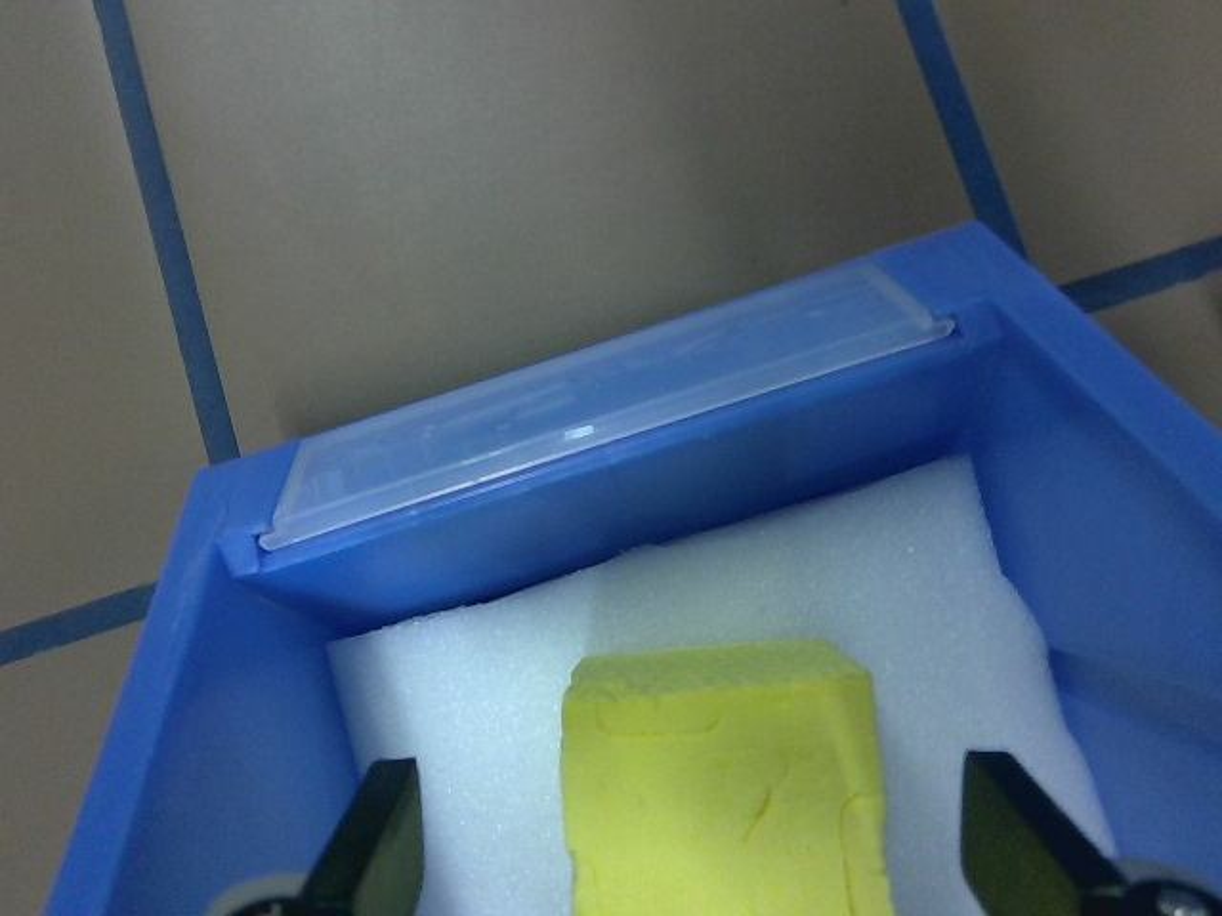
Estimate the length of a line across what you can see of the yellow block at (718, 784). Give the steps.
Physical size ~ 5.8 cm
Endpoints: (561, 792), (883, 776)
Size in pixels = sqrt((883 - 561)**2 + (792 - 776)**2) = 322 px
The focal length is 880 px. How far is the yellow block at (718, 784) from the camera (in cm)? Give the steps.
Depth = focal length * physical size / size in pixels = 880 * 5.8 / 322 = 15.9 cm
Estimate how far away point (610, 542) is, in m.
0.22
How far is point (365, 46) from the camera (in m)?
0.28
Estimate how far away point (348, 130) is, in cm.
27.5
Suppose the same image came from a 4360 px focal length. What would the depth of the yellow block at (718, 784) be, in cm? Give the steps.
Depth = focal length * physical size / size in pixels = 4360 * 5.8 / 322 = 78.5 cm
